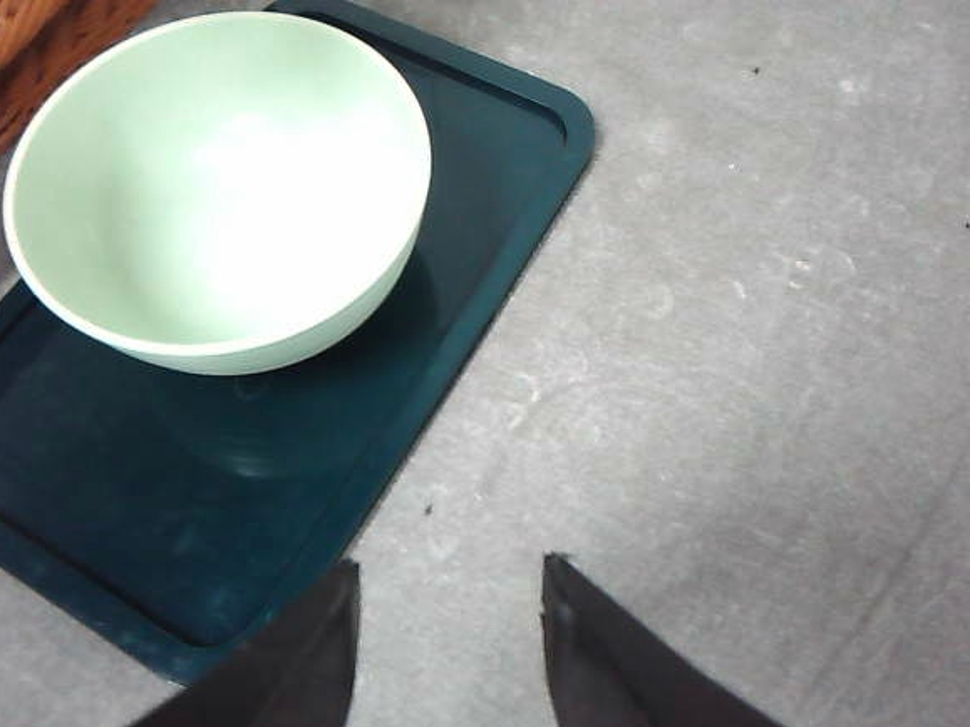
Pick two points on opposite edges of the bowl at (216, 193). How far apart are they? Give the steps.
Real span ≈ 13.4 cm
Edge pixels: (23, 136), (414, 240)
Span in the image = sqrt((414 - 23)^2 + (240 - 136)^2) = 405 px
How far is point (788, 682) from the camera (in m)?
0.236
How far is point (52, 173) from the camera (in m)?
0.253
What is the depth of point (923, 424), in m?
0.267
